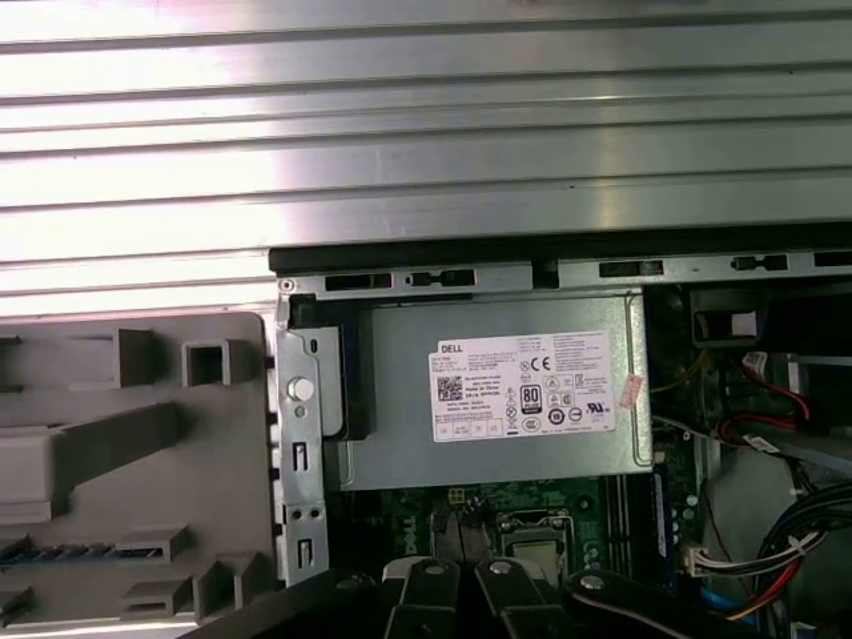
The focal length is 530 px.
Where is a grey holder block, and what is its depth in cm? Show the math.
Position in the image: (131, 360)
Edges: (112, 332), (112, 389)
Span in the image = 389 - 332 = 57 px
Real span: about 3.6 cm
Distance = focal length * real span / span in the image = 530 * 3.6 / 57 = 33.5 cm
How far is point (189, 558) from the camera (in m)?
0.36
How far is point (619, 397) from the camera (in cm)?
22.3
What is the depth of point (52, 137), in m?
0.38
